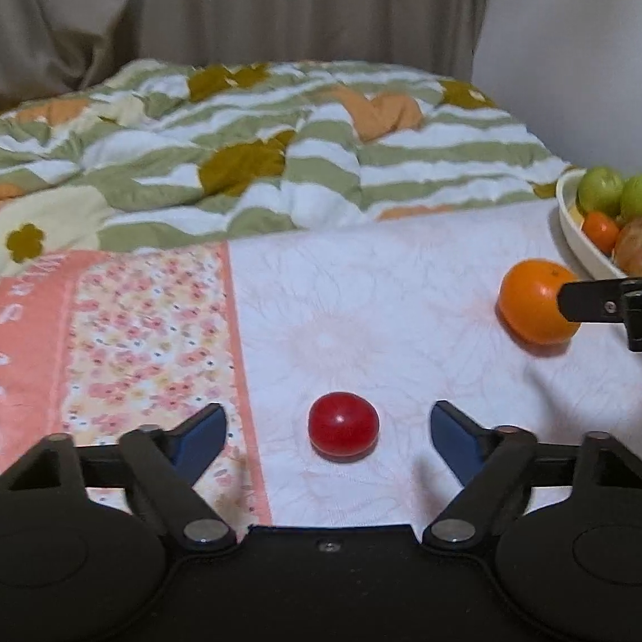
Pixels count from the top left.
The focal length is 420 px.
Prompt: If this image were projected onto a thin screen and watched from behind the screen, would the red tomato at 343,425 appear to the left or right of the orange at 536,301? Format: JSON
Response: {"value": "right"}

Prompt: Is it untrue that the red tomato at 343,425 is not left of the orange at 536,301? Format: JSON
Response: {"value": "yes"}

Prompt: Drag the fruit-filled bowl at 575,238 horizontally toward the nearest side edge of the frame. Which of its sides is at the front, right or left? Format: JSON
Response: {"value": "right"}

